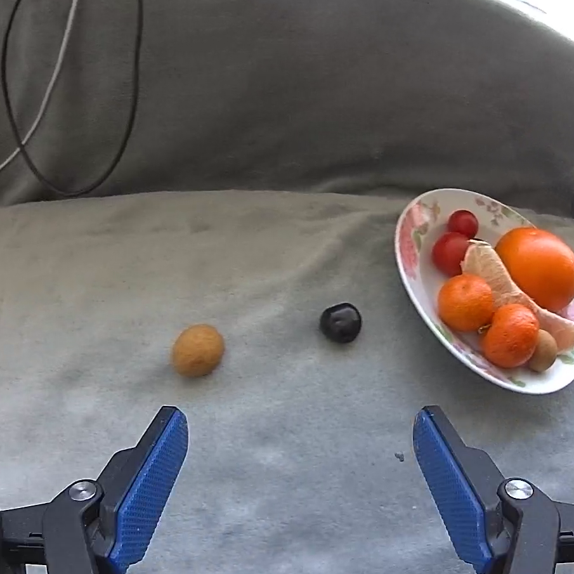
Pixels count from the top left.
<question>How much jaw opening does the dark plum-like fruit at pixel (340, 323) require?</question>
<answer>Looks like 1.0 inches.</answer>
<question>To grasp the brown round fruit at pixel (197, 349), what opening width is needed?</question>
<answer>I'd say 1.2 inches.</answer>
<question>How far off is the dark plum-like fruit at pixel (340, 323) from whoever took this picture?</question>
<answer>Somewhere near 9.0 inches.</answer>
<question>depth of the grey cushion at pixel (54, 281)</question>
<answer>About 8.7 inches.</answer>
